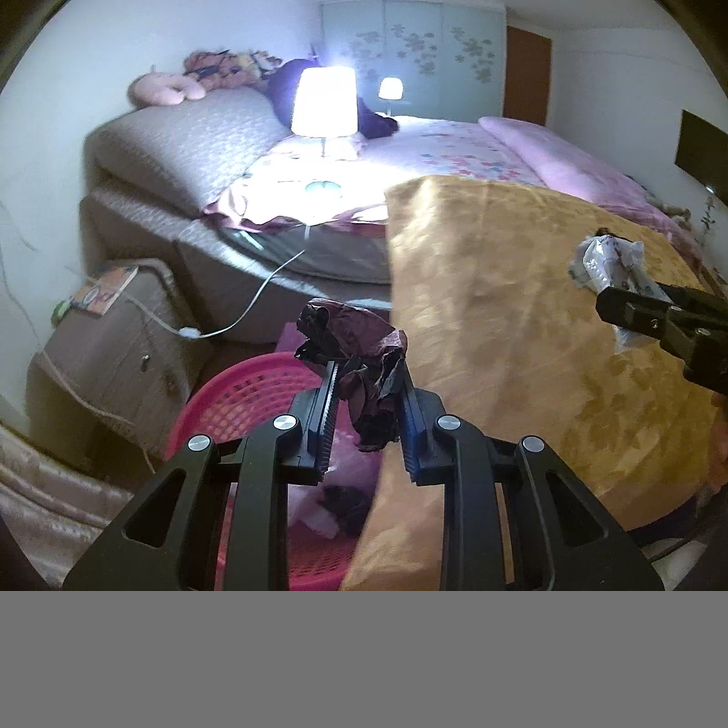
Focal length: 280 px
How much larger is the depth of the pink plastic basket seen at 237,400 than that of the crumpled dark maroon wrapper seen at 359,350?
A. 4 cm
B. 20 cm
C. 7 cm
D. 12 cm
D
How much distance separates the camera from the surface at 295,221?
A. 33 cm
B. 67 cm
B
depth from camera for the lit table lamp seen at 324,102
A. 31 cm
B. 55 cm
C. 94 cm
B
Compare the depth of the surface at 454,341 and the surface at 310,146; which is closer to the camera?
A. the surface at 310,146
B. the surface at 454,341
B
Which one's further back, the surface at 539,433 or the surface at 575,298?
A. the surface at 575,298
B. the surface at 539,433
A
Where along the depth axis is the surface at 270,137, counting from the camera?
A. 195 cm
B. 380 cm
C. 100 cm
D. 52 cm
C
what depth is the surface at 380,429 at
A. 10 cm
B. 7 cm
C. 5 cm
A
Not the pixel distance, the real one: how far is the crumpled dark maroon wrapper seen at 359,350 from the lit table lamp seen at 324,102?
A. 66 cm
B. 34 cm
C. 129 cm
A
